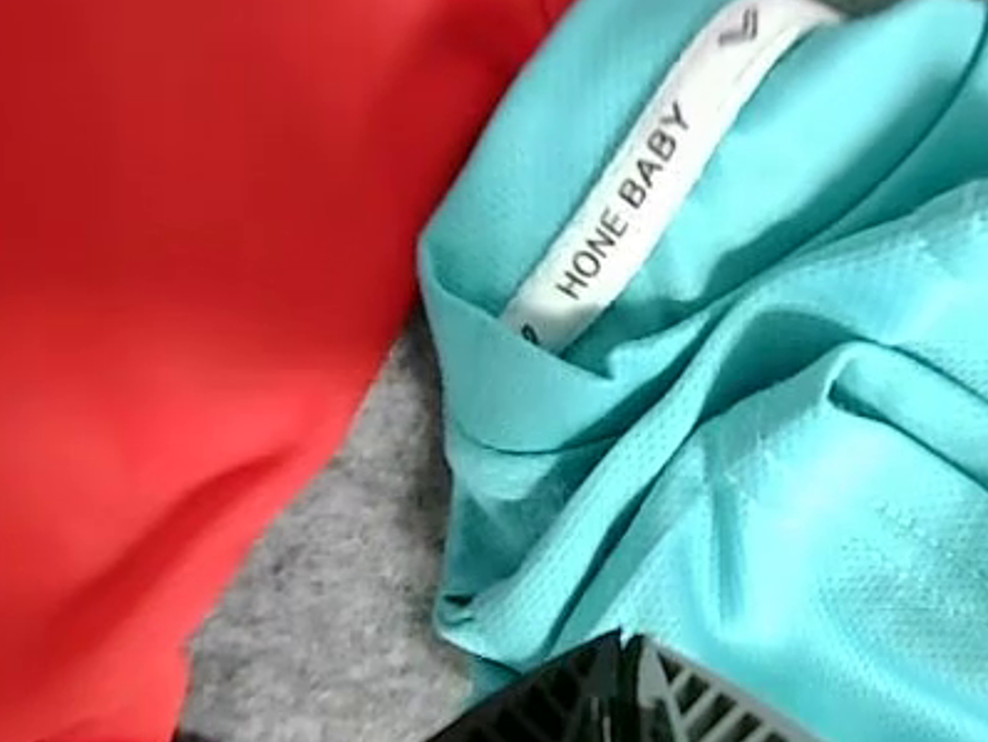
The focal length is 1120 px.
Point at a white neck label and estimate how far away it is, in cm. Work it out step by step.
Pixel: (634, 202)
Edges: (625, 134), (692, 186)
Size in pixels = √((692 - 625)² + (186 - 134)²) = 85 px
Real size ≈ 1.1 cm
Depth = focal length × real size / size in pixels = 1120 × 1.1 / 85 = 14.5 cm
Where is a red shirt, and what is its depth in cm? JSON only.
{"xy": [179, 125], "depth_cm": 13.9}
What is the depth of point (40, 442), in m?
0.15
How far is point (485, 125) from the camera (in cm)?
14.6
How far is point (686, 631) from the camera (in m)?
0.16
